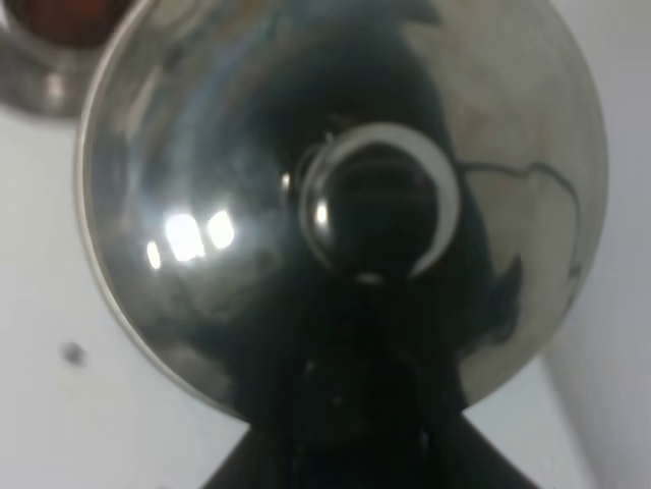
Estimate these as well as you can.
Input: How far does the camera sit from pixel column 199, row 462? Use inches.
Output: 12.8 inches.
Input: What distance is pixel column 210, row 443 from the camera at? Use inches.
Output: 12.9 inches.
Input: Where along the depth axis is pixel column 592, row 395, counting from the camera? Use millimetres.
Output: 481 millimetres.
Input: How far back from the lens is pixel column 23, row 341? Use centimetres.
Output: 27.9 centimetres.
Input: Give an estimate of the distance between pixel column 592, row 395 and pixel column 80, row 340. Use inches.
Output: 14.9 inches.
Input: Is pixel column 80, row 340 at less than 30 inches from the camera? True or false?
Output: True.
